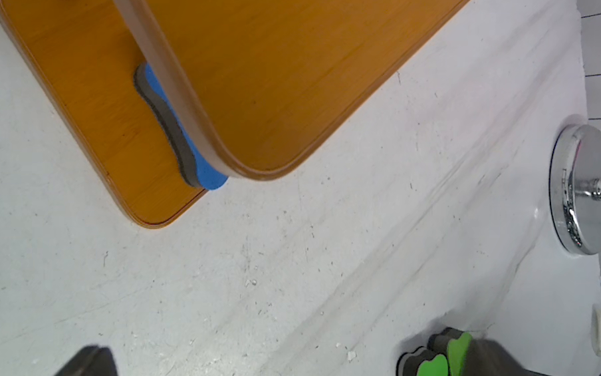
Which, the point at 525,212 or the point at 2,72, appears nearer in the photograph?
the point at 2,72

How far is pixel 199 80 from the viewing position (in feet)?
0.327

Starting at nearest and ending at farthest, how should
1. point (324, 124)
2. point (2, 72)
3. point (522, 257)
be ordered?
point (324, 124) → point (2, 72) → point (522, 257)

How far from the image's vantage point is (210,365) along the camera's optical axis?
0.899ft

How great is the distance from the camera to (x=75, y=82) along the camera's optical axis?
203 millimetres

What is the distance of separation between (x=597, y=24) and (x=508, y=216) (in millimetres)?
365

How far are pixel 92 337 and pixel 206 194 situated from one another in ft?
0.285

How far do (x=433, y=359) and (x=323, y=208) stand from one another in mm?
155

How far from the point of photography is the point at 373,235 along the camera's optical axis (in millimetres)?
357

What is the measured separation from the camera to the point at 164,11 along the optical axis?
0.303 feet

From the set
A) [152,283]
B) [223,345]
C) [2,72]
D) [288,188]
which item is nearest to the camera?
[2,72]

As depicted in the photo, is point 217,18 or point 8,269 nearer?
point 217,18

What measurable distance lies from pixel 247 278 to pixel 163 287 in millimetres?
54

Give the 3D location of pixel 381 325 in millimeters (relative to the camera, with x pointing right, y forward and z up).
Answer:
(60, 369, -95)

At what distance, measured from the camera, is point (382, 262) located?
0.364m

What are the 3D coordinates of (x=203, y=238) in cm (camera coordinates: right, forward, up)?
(-5.6, 26.4, -2.6)

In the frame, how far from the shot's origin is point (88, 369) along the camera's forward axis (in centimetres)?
8.9

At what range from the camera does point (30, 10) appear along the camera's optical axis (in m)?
0.188

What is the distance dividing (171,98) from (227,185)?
0.169 m

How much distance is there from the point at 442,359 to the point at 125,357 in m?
0.254

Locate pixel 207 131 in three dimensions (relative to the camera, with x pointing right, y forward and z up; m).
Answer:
(-0.022, 0.103, 0.013)

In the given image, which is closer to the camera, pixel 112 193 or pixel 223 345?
pixel 112 193

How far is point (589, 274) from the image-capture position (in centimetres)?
62.9
